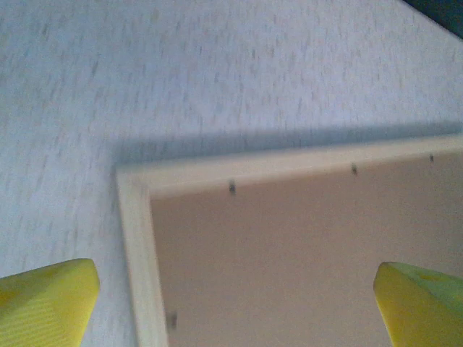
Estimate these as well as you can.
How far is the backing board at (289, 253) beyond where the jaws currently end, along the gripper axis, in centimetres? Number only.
12.2
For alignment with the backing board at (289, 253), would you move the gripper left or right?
right
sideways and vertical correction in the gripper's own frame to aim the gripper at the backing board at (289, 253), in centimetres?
right by 4.8; down by 10.3
